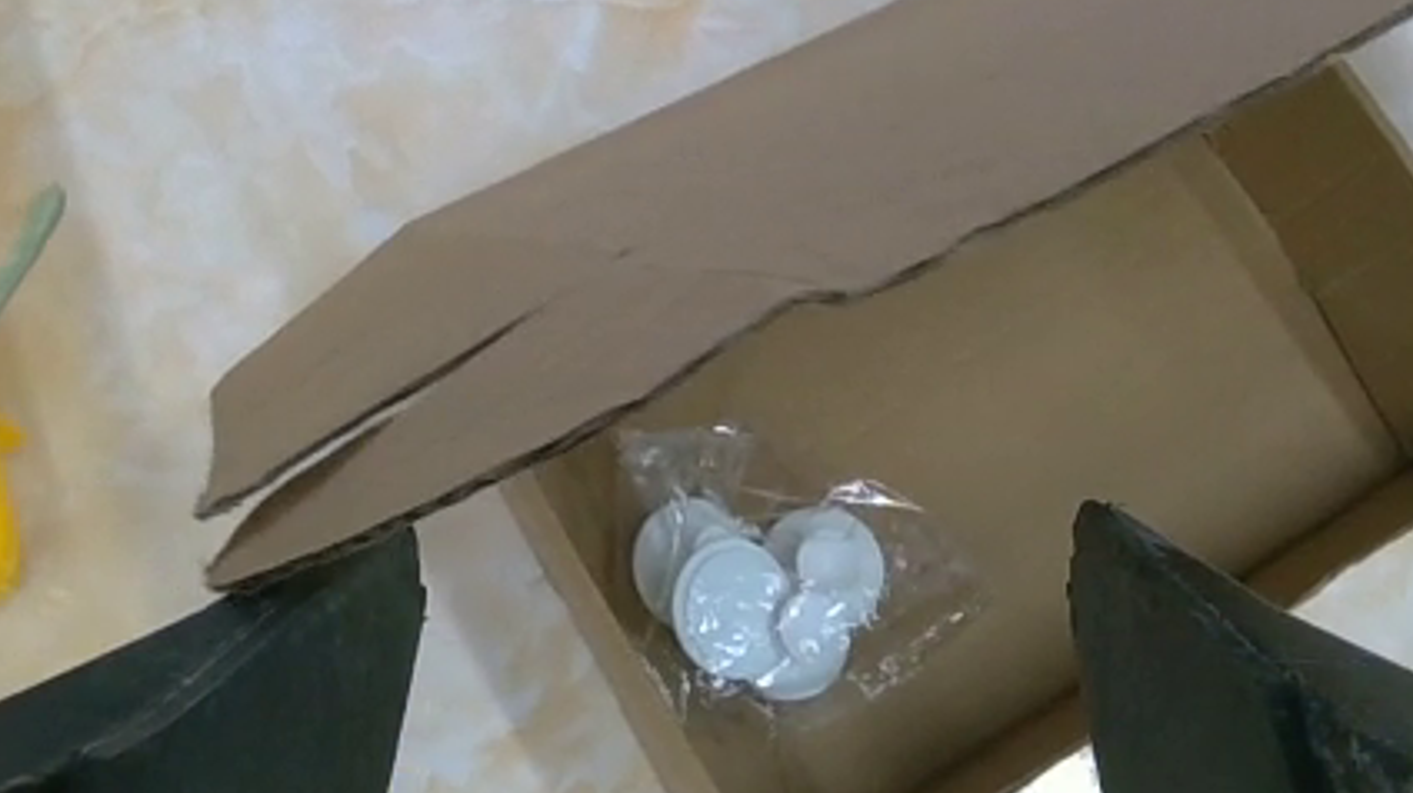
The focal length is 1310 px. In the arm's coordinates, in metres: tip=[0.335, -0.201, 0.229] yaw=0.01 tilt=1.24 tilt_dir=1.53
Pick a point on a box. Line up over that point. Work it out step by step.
Box: pixel (1064, 298)
Spot straight below the gripper: (628, 724)
Offset right in the picture ≈ 0.130 m
Offset up in the picture ≈ 0.131 m
Picture right, in the arm's axes = (cos(yaw), sin(yaw)) = (cos(0.01), sin(0.01)) = (1.000, 0.010)
Picture up, in the arm's axes = (-sin(yaw), cos(yaw)) = (-0.010, 1.000)
Move = offset right × picture right + offset up × picture up = 0.130 × (1.000, 0.010) + 0.131 × (-0.010, 1.000) = (0.129, 0.132) m
New position = tip + move = (0.335, -0.201) + (0.129, 0.132) = (0.464, -0.069) m
Distance to move = √(0.129² + 0.132²) = 0.185 m
Lined up before moving (within 0.02 m)? 0.185 ≥ 0.02, so no
